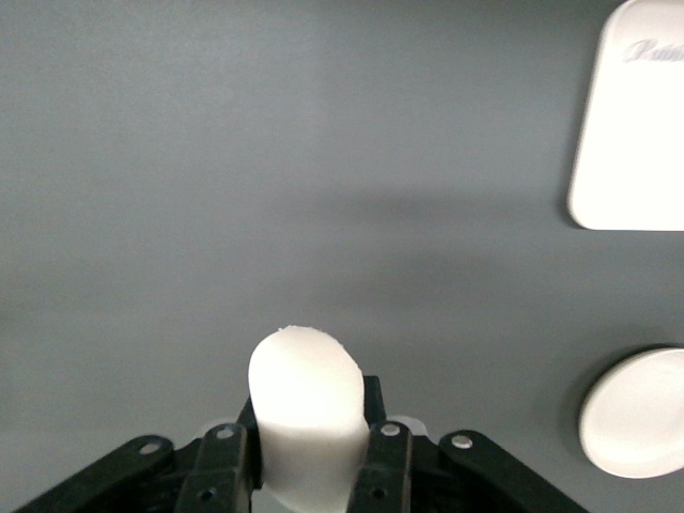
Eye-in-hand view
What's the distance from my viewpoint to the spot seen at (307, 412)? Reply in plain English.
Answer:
Seen from the camera, the spot seen at (307, 412) lies at a depth of 121 mm.
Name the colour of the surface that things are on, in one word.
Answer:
Grey
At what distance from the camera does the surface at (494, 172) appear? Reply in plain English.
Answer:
The camera depth at the surface at (494, 172) is 424 mm.
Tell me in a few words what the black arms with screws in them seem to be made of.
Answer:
Black metal or hard plastic.
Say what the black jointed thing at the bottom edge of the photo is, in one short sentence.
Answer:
It is a robot gripper.
